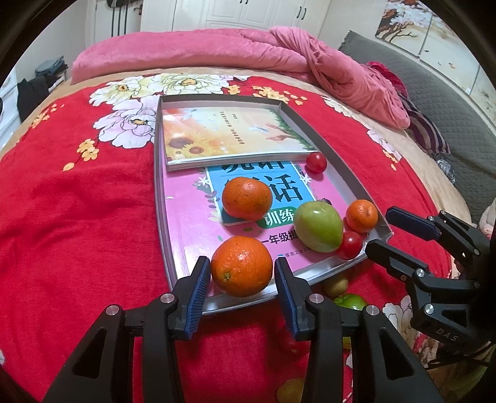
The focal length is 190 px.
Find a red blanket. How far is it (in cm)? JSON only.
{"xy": [100, 248], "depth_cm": 13.1}
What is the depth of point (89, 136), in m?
0.185
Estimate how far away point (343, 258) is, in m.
0.159
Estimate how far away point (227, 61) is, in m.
0.503
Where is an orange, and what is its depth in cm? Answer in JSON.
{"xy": [241, 262], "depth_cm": 9.8}
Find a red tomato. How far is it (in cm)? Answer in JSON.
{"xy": [316, 161], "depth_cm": 22.9}
